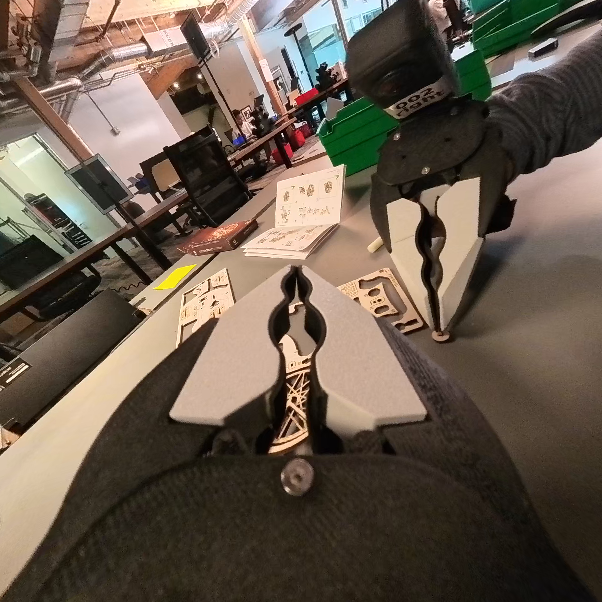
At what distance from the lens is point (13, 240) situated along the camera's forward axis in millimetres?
4734

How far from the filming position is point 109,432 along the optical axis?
62 mm

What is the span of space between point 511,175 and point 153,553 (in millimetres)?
283

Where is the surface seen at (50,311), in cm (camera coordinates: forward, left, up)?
(230.0, 214.0, -8.4)

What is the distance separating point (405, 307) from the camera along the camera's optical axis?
228 mm

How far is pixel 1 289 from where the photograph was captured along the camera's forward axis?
449.7cm

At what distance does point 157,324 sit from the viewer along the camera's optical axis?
1.431ft

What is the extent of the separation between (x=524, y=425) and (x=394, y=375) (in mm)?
113

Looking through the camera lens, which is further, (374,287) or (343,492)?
(374,287)

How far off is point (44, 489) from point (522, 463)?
0.387 metres

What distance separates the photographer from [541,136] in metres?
0.186

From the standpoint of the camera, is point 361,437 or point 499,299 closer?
point 361,437

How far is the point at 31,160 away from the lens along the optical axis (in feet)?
15.918

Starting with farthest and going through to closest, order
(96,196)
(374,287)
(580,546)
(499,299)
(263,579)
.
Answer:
(96,196) → (374,287) → (499,299) → (580,546) → (263,579)

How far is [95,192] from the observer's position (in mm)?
1776

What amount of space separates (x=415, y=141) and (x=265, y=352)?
202mm

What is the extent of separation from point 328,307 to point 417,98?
170 millimetres

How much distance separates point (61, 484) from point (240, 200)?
2355 mm

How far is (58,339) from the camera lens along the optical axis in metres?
0.482

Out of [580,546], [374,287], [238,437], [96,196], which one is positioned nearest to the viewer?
[238,437]

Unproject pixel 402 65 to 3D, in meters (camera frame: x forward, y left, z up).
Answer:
(0.139, -0.054, 0.126)

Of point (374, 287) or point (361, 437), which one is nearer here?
point (361, 437)

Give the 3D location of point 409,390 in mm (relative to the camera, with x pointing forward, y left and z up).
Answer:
(72, -29, -23)
